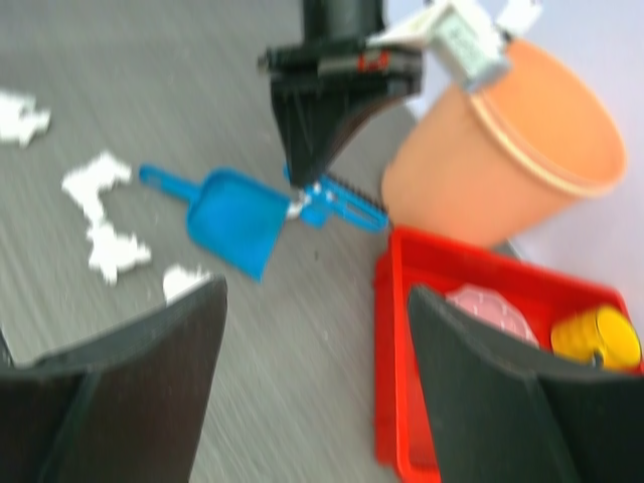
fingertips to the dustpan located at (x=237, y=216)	37.9 cm
